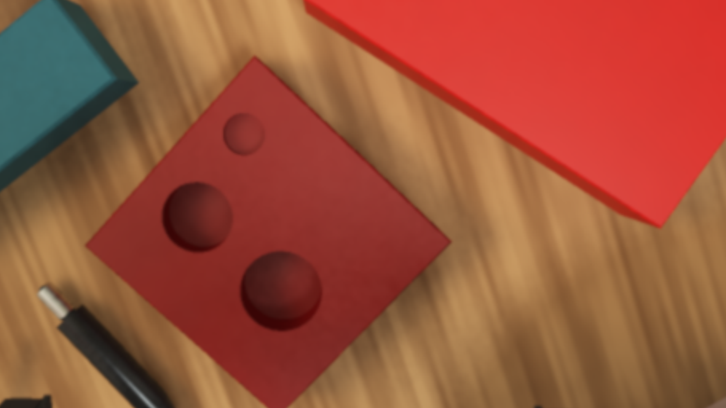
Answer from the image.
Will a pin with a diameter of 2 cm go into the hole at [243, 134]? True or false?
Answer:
false
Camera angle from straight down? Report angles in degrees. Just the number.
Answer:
7
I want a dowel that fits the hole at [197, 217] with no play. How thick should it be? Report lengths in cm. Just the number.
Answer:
2
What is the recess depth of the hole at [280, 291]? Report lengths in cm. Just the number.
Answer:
1
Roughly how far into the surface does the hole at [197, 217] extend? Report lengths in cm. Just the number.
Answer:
1
